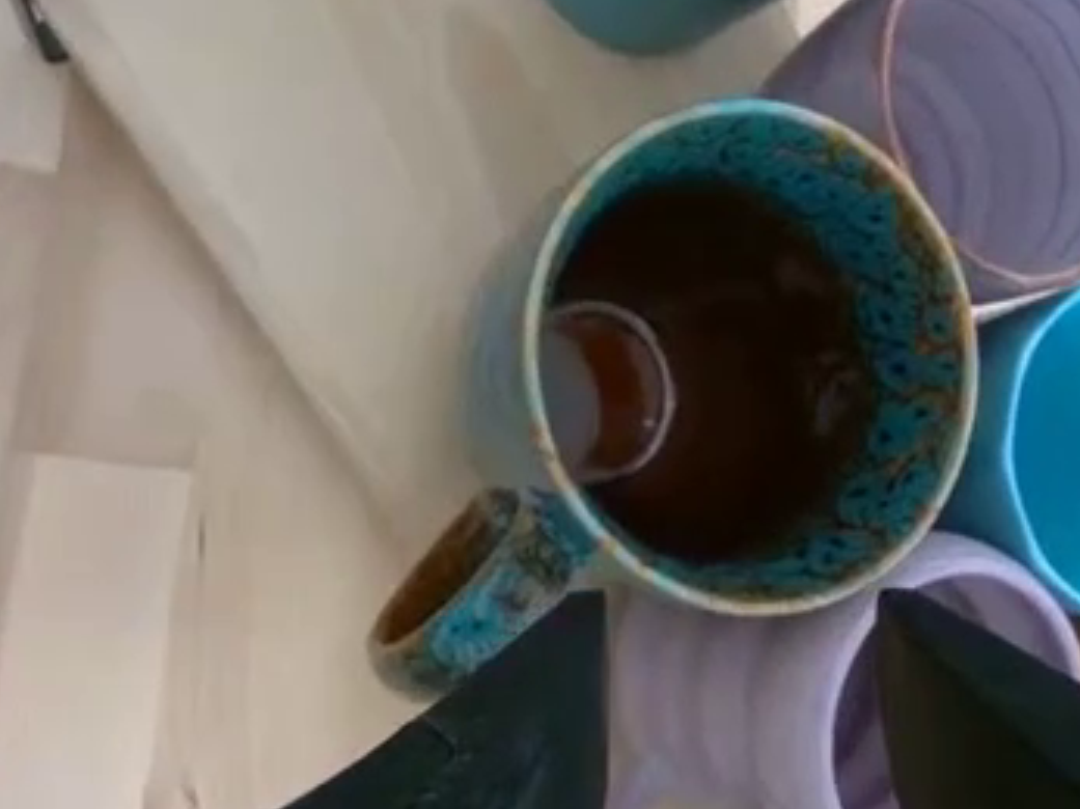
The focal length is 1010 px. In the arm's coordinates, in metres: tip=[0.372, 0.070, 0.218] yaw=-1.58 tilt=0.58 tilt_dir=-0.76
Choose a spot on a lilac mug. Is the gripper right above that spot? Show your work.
Lilac mug: at (742, 745)
Where the gripper would land: (528, 574)
Offset right in the picture ≈ 0.055 m
Offset up in the picture ≈ -0.040 m
Picture right, in the arm's axes = (cos(yaw), sin(yaw)) = (cos(-1.58), sin(-1.58)) = (-0.009, -1.000)
Picture up, in the arm's axes = (-sin(yaw), cos(yaw)) = (1.000, -0.009)
Move = offset right × picture right + offset up × picture up = 0.055 × (-0.009, -1.000) + (-0.040) × (1.000, -0.009) = (-0.040, -0.055) m
New position = tip + move = (0.372, 0.070) + (-0.040, -0.055) = (0.332, 0.015) m
Length of the move = √((-0.040)² + (-0.055)²) = 0.068 m
Lined up (within 0.02 m)? 0.068 ≥ 0.02, so no
